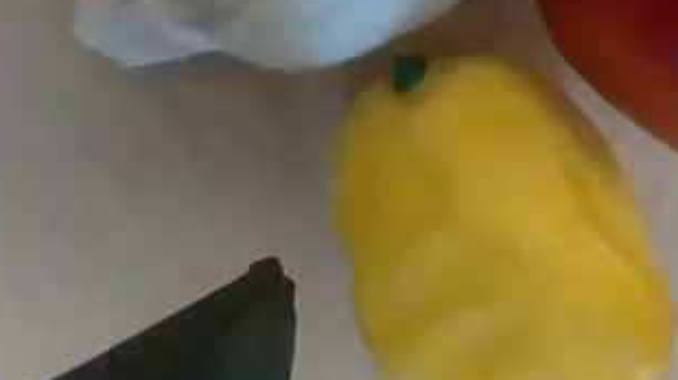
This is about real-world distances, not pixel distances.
Q1. distance point [77, 280] and point [602, 274]
A1. approximately 9.8 cm

Q2. Could you estimate how far point [602, 274] is from the camera?
A2. approximately 9.1 cm

Q3. In this photo, does point [256, 138] lie less than 26 cm from the point the shot was taken from? Yes or no?
A3. yes

Q4. I need to know if point [99, 302] is closer than 40 cm to the camera. Yes or no?
A4. yes

Q5. Tell me: point [147, 31] or point [40, 311], which is nearer the camera?
A5. point [147, 31]

Q6. Checking: how far is point [515, 101] from point [256, 138]?
A6. approximately 4.9 cm

Q7. Are the camera and point [77, 280] less than 27 cm apart? Yes or no?
A7. yes

